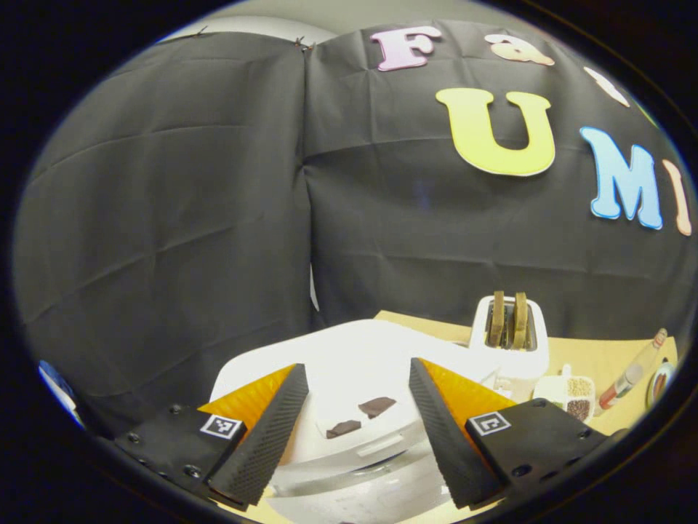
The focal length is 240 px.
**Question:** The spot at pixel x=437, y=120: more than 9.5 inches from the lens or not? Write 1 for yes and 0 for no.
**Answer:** 1

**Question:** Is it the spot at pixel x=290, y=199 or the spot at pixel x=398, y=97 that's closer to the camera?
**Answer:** the spot at pixel x=398, y=97

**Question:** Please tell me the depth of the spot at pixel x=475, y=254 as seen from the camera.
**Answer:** ~16.6 inches

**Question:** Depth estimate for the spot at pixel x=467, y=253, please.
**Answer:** ~16.9 inches

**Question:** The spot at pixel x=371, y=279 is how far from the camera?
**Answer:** ~22.9 inches

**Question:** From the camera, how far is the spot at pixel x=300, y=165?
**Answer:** ~22.1 inches

